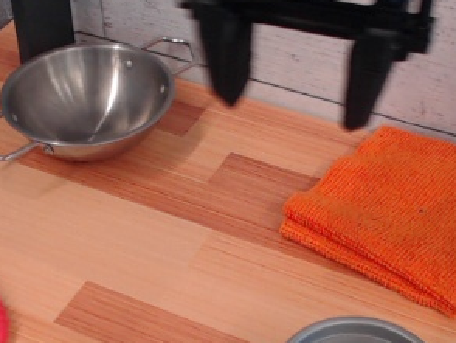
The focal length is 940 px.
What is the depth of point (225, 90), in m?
0.401
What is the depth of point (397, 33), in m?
0.353
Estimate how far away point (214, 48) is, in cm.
38.4
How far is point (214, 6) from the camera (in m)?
0.369
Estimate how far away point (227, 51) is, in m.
0.383
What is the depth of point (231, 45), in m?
0.382
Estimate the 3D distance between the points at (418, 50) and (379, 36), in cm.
1.9
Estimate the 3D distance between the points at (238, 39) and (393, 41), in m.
0.068
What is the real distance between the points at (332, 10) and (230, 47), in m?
0.044
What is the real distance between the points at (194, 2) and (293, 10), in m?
0.043
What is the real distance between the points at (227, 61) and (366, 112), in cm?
6.1
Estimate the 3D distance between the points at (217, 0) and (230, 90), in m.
0.044
